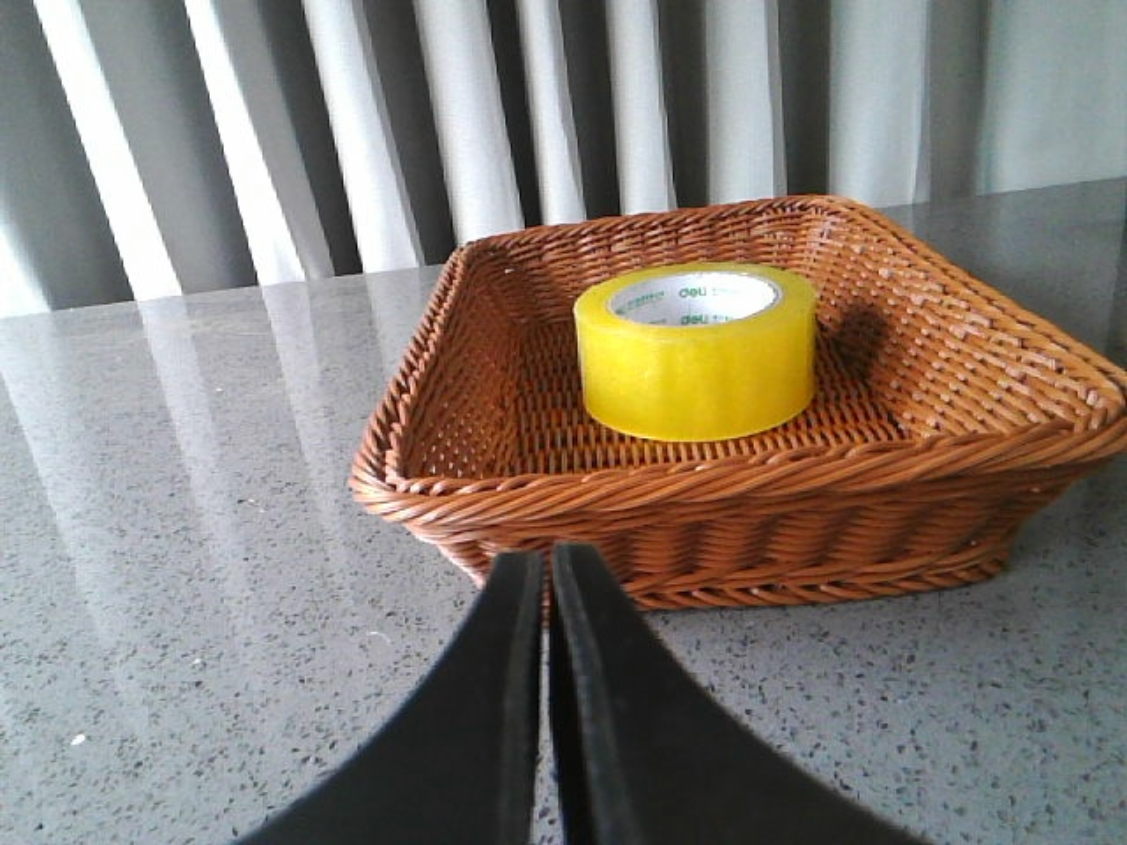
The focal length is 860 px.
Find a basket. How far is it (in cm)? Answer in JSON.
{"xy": [957, 412], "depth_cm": 34.0}
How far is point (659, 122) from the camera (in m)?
0.736
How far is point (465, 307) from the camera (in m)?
0.457
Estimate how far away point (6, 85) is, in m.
0.733
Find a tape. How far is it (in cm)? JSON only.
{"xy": [694, 351], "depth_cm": 36.6}
